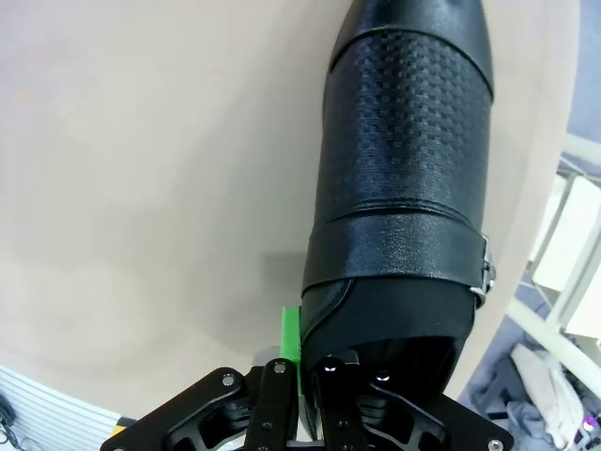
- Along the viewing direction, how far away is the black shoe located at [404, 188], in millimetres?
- 113 millimetres
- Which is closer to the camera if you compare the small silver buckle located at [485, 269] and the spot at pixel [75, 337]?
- The small silver buckle located at [485, 269]
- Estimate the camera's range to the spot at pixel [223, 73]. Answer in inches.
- 6.5 inches
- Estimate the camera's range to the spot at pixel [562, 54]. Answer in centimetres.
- 15.1 centimetres
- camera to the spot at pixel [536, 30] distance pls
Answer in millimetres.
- 147 millimetres
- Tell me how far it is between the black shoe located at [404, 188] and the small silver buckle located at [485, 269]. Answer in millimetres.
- 45 millimetres
